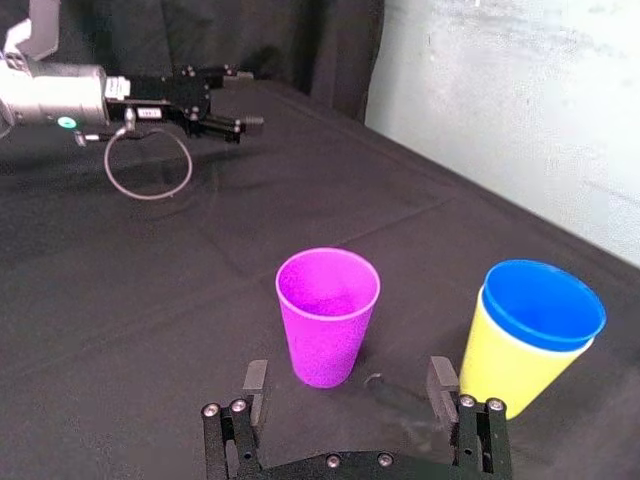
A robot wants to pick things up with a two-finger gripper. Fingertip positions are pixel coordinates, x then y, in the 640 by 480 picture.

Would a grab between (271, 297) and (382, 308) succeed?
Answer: Yes

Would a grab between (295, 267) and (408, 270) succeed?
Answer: No

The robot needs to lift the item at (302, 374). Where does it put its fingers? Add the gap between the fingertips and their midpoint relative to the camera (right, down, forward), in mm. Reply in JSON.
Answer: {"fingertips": [[260, 309], [390, 318]], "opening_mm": 86, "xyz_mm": [1, 45, 259]}

